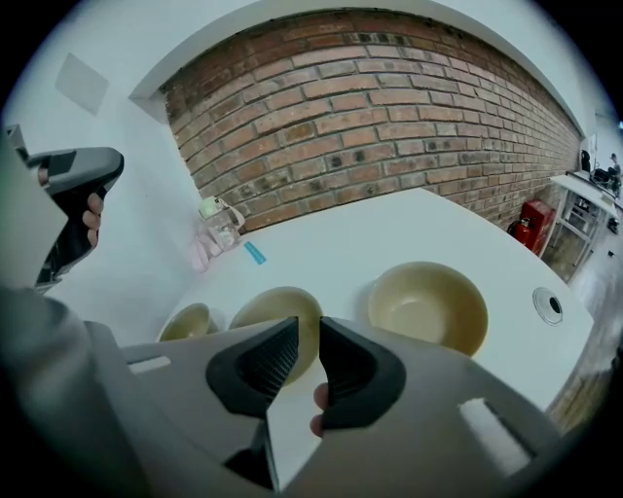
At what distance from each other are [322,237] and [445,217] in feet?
1.01

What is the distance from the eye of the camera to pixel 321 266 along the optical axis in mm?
272

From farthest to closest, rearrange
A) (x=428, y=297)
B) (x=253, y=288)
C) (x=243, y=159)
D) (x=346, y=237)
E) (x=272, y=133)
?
1. (x=243, y=159)
2. (x=272, y=133)
3. (x=346, y=237)
4. (x=253, y=288)
5. (x=428, y=297)

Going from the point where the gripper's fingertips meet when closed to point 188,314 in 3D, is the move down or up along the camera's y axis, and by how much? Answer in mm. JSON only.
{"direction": "down", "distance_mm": 64}

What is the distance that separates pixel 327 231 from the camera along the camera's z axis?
0.37 metres

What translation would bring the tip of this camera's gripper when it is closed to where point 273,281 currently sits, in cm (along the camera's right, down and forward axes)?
(-6.5, 1.6, 16.9)

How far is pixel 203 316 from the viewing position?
0.19 metres

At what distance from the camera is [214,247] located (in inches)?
17.81

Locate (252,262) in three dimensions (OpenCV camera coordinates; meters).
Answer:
(-0.147, 0.041, 0.360)

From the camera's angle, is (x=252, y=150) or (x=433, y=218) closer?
(x=433, y=218)

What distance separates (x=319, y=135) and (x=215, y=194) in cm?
41.6

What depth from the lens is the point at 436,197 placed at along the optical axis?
0.36m

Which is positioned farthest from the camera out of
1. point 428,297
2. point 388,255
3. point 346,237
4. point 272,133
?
point 272,133

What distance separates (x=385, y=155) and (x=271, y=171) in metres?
0.39

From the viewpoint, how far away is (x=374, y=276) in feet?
0.71

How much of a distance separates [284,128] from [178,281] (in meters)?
0.56

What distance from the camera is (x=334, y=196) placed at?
491mm

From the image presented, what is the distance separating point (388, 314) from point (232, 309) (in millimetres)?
253

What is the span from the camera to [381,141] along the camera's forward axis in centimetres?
38.7

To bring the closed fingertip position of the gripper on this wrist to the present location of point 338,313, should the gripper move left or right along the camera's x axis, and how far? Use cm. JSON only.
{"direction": "right", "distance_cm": 4.4}

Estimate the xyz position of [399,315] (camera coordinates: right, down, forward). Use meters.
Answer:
(0.103, 0.080, 0.144)

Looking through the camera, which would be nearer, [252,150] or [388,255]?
[388,255]

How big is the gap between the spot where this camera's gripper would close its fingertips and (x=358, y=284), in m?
0.14

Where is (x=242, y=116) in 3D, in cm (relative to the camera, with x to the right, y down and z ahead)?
(-21.0, -40.5, 34.4)

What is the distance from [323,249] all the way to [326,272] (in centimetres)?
7.3

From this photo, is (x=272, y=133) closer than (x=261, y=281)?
No

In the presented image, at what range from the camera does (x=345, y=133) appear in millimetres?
382
